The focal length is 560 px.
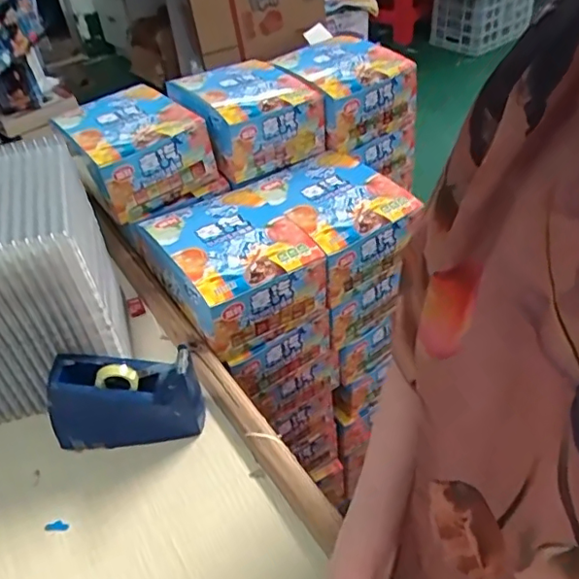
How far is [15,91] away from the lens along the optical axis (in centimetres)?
175.5

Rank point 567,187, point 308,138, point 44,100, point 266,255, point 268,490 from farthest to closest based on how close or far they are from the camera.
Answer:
point 44,100 > point 308,138 > point 266,255 > point 268,490 > point 567,187

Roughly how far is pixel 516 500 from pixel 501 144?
0.493 feet

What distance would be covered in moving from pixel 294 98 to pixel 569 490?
641 millimetres

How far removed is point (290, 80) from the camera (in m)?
0.803

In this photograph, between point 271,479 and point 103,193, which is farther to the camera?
point 103,193

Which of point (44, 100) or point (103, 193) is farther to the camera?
point (44, 100)

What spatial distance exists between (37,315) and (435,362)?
0.359m

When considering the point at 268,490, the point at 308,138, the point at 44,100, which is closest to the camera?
the point at 268,490

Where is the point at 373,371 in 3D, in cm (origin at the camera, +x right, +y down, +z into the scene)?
(12.7, 12.4, 84.6)

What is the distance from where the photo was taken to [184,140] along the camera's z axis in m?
0.706

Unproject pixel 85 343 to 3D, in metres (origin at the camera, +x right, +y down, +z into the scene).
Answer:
(-0.194, 0.051, 0.530)

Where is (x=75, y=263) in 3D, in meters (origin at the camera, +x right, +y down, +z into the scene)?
(-0.177, -0.021, 0.462)

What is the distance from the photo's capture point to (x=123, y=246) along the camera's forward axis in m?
0.738

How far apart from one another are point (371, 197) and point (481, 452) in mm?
483

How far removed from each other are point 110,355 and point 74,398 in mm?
55

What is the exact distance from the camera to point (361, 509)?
1.229 ft

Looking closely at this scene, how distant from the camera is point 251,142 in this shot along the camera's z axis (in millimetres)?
740

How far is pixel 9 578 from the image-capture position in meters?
0.458

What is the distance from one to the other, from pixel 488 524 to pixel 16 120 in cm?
193.7

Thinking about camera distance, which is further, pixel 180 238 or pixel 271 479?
pixel 180 238

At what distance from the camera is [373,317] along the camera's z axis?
30.48 inches

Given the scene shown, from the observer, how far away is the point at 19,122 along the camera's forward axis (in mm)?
1822
